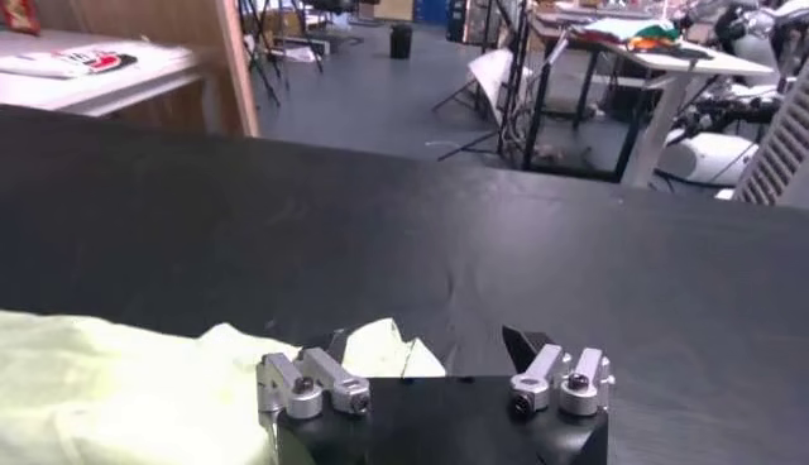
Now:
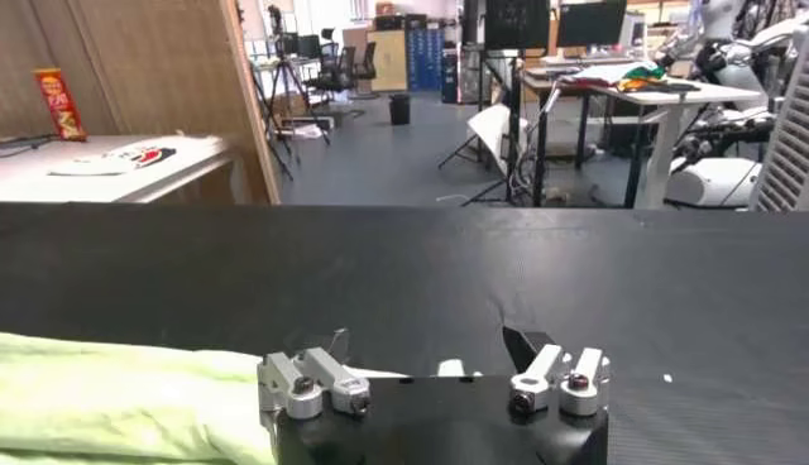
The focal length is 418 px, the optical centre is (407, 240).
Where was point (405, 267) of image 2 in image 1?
[358, 221]
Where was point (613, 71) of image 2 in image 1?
[627, 27]
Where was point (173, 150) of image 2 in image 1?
[134, 59]
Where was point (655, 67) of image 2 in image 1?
[671, 28]
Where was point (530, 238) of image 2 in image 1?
[502, 203]
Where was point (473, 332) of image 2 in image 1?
[415, 305]
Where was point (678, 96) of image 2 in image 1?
[688, 63]
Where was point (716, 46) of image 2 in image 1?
[739, 11]
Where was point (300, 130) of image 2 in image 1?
[292, 52]
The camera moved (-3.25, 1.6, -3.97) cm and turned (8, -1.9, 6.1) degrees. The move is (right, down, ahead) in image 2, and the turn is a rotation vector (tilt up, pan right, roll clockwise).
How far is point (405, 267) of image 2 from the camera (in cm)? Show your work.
In image 1: (358, 221)
Lens distortion: small
Corrected for the turn = (358, 221) rotated by (-8, 1.9, -6.1) degrees = (373, 284)
Parallax in x = 373 - 405 = -32 px
Pixels from centre = 373 - 407 = -34 px
Depth = (focal length * move right - pixels from centre * move ahead) / parallax = (418 * (-3.25) - (-34) * (-3.97)) / (-32) = (-1358.5 - 134.98) / (-32) = -1493.48 / (-32) = 46.7 cm
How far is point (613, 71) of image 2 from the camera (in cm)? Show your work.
In image 1: (627, 27)
Lens distortion: small
Corrected for the turn = (627, 27) rotated by (-8, 1.9, -6.1) degrees = (611, 72)
Parallax in x = 611 - 613 = -2 px, too small to triangulate
Estimated depth ~ 162.5 cm
